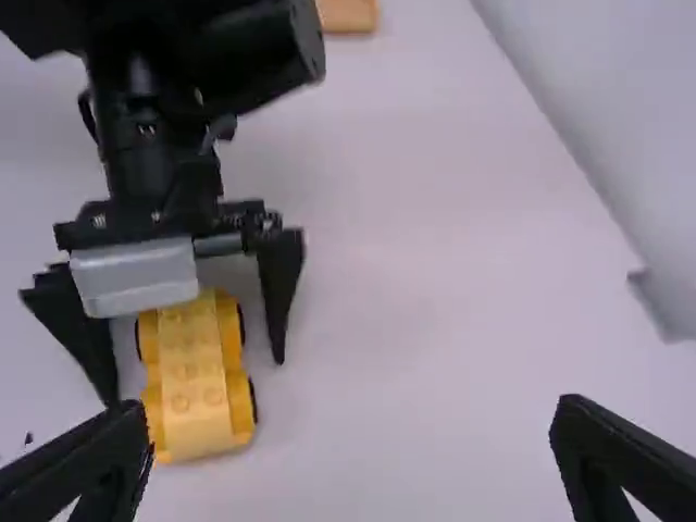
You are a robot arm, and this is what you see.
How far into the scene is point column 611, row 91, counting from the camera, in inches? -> about 16.7 inches
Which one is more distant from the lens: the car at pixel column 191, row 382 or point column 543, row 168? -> point column 543, row 168
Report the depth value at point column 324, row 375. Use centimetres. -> about 27.9 centimetres
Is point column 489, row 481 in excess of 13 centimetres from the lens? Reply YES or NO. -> YES
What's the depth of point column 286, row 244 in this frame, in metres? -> about 0.234 metres
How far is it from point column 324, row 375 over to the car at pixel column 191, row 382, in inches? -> about 3.4 inches
